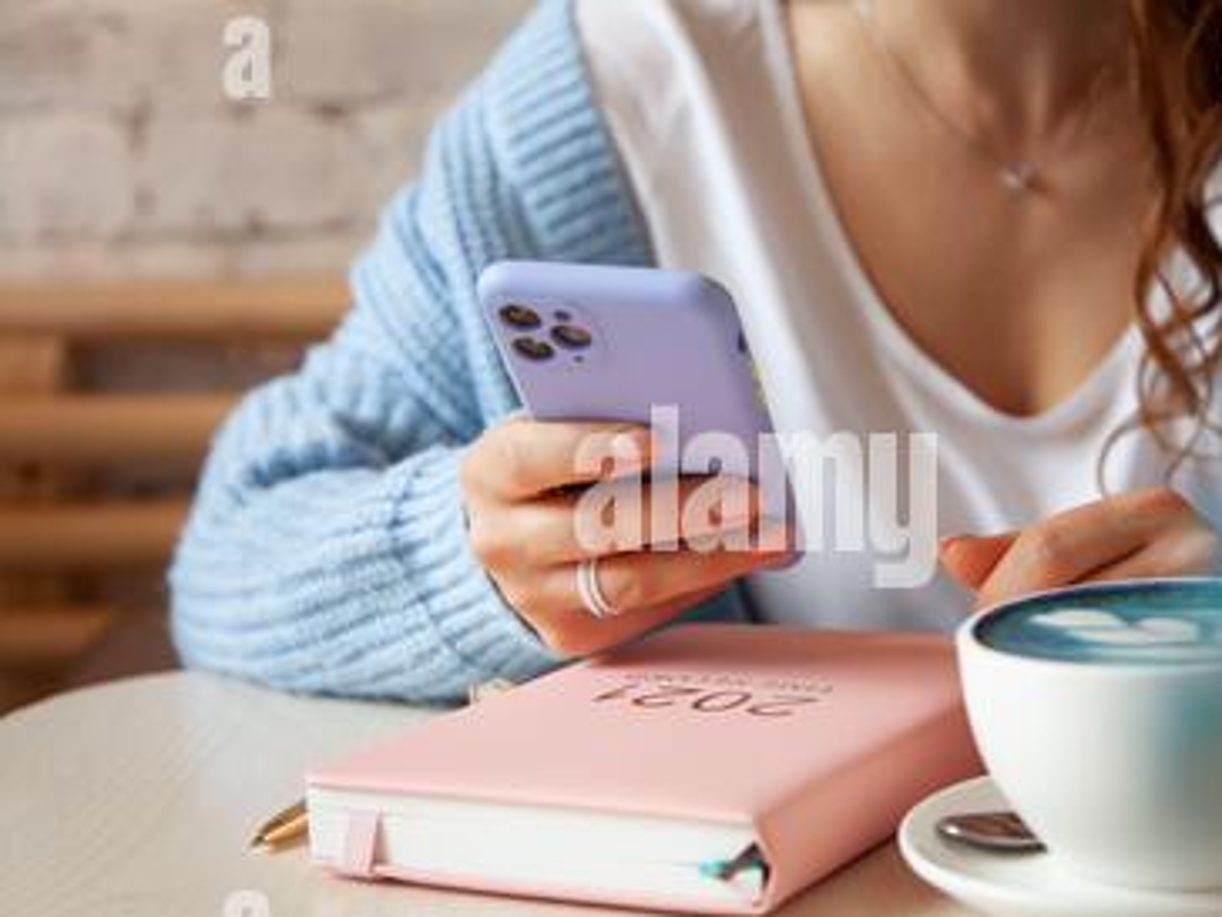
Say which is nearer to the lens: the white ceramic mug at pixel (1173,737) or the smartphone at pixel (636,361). The white ceramic mug.
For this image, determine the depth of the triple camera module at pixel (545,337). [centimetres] 106.7 cm.
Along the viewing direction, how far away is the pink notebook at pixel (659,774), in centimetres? 99.2 cm.
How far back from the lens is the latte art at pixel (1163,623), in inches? 36.9 in.
